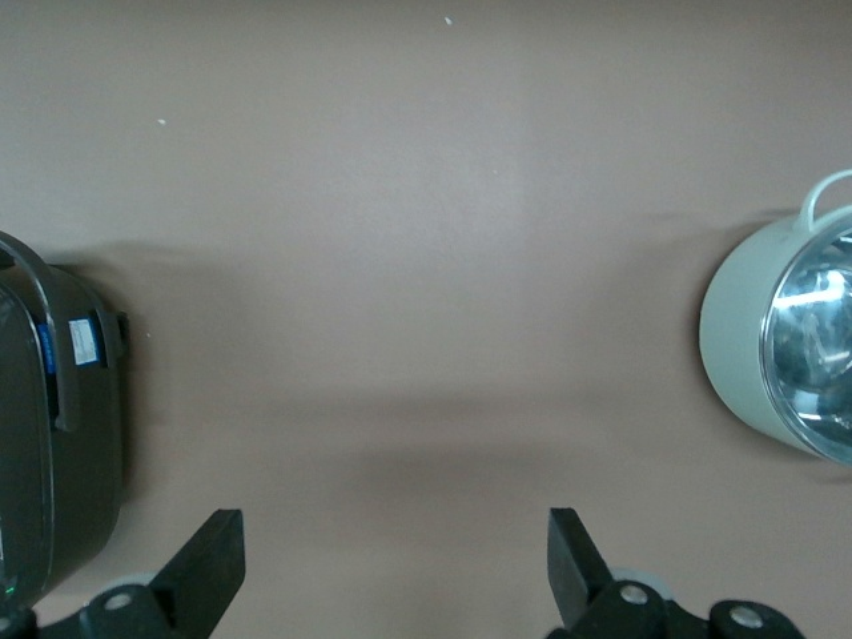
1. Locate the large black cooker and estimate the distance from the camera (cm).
(53, 439), 46cm
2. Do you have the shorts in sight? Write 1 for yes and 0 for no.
0
